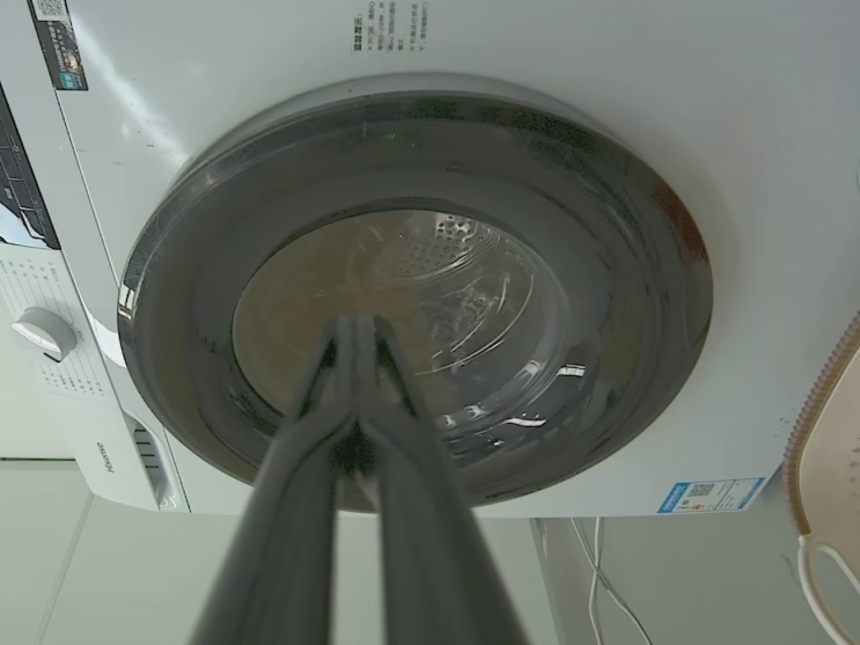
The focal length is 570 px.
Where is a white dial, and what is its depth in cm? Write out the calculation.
Position in the image: (46, 331)
Edge pixels: (23, 315), (71, 349)
Size in the image = √((71 - 23)² + (349 - 315)²) = 59 px
True size ≈ 5.3 cm
Distance from the camera = focal length × true size / size in the image = 570 × 5.3 / 59 = 51.2 cm
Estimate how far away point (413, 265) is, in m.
0.545
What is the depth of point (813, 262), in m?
0.478
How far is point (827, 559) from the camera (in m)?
0.452
